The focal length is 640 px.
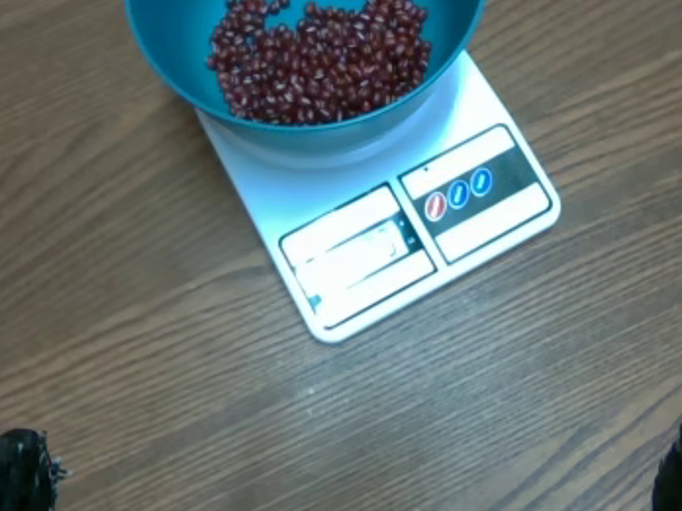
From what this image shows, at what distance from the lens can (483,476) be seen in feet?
1.065

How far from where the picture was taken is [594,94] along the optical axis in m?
0.375

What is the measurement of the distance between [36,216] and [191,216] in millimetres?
93

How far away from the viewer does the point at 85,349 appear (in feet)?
1.170

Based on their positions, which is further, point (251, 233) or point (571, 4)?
point (571, 4)

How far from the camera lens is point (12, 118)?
398mm

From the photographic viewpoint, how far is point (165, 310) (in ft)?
1.178

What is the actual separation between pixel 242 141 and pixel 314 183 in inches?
1.74

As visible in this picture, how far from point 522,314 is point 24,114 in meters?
0.323

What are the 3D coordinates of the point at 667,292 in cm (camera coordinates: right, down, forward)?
(17.9, 2.0, 34.2)

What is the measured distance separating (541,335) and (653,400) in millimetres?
66

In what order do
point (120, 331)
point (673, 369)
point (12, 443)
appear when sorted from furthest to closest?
point (120, 331)
point (673, 369)
point (12, 443)

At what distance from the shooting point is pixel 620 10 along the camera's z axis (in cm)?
38.9

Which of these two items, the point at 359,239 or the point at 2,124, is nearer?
the point at 359,239

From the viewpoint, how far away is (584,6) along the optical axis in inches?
15.41

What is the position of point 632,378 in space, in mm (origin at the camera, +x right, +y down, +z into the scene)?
(154, 65, 331)

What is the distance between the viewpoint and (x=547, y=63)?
382 millimetres

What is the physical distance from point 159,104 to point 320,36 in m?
0.115

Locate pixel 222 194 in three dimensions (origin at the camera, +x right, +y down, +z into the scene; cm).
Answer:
(-6.9, -3.6, 37.5)

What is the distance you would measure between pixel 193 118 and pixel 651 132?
27.4 cm

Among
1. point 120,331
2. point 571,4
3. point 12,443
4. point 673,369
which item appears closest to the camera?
point 12,443

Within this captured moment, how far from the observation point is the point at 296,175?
1.143 ft

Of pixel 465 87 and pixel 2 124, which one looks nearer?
pixel 465 87
